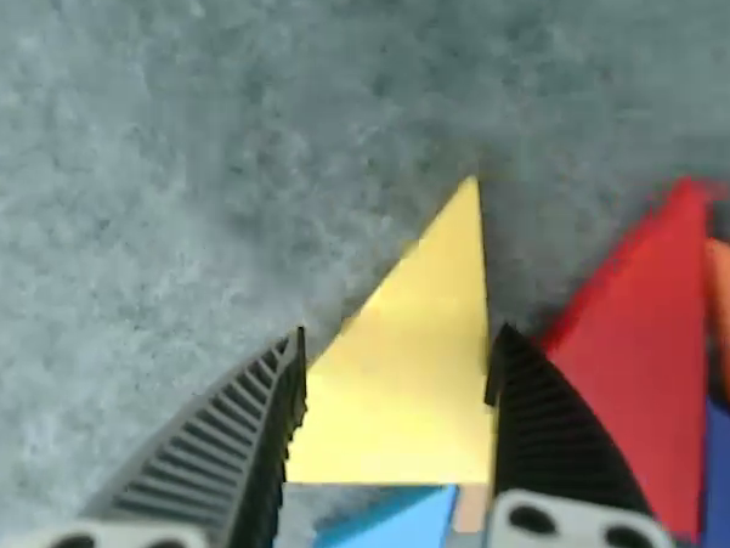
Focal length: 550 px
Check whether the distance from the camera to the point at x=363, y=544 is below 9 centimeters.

no

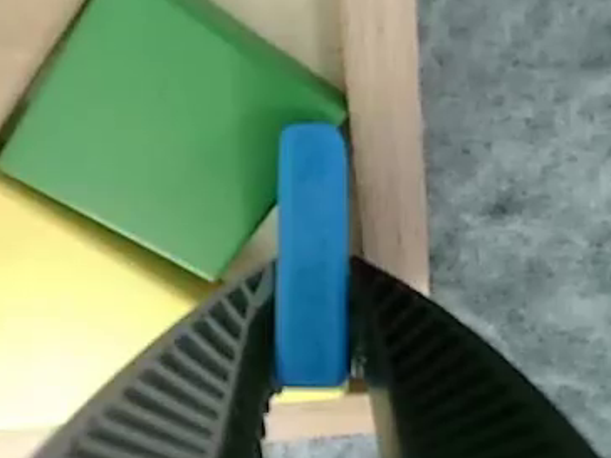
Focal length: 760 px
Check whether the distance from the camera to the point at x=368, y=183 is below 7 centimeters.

no

